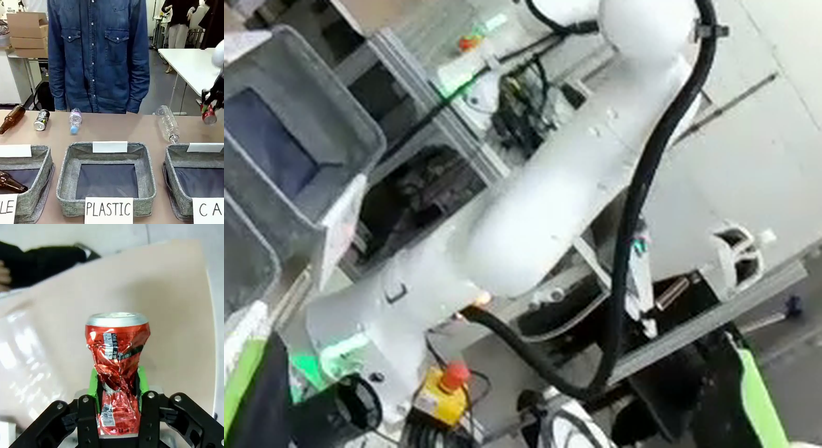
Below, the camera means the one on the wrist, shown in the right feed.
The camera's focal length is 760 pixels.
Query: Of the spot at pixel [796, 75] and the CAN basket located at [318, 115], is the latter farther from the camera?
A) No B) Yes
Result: A
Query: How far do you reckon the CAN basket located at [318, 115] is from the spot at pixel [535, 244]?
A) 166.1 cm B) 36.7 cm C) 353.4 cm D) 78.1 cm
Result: B
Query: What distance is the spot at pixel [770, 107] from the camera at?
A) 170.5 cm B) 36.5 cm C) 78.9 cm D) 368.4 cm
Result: D
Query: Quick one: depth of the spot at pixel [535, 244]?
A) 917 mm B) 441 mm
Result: A
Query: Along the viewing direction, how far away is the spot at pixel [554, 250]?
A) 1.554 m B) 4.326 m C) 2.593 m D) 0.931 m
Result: D
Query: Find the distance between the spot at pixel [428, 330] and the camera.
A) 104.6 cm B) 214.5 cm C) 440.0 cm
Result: A
